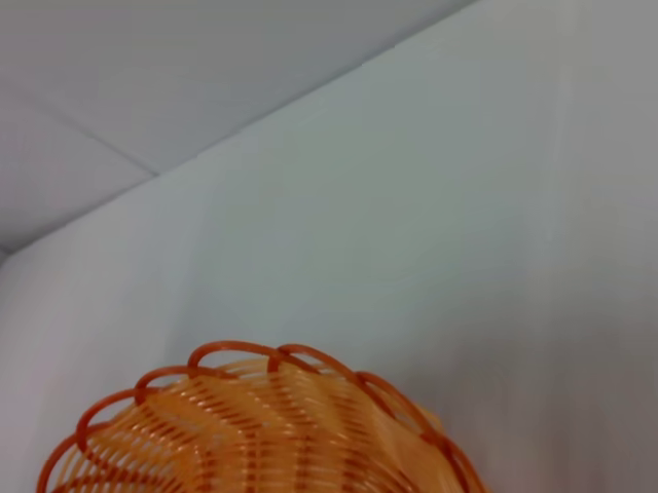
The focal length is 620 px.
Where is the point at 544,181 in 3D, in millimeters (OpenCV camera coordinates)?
(93, -30, 279)

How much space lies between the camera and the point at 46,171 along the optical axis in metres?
0.634

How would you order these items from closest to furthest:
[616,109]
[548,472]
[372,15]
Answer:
[548,472] → [616,109] → [372,15]

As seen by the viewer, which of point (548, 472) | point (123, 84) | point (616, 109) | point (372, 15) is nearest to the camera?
point (548, 472)

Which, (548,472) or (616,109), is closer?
(548,472)

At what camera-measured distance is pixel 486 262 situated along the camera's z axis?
0.280m

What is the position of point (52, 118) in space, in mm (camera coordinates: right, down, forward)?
(-246, -113, 546)

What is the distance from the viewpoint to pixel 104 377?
495mm

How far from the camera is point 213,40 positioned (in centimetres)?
42.6

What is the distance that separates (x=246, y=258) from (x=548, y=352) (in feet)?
0.776

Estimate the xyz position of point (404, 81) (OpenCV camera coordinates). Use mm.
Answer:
(43, -104, 388)

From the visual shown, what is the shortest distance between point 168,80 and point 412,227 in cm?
25.0

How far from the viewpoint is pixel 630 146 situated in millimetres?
257

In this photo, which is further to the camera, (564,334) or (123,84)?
(123,84)

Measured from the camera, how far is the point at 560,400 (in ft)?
0.749

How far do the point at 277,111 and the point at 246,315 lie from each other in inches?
6.95

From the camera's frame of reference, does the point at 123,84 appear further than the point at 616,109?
Yes

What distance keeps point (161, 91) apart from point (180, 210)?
10.2 centimetres

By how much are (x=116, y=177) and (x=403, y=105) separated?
1.149 ft

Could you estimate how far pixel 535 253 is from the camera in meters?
0.265

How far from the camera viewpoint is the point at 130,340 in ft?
1.615

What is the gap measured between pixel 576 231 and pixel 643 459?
0.304 ft

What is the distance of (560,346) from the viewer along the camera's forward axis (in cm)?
23.8
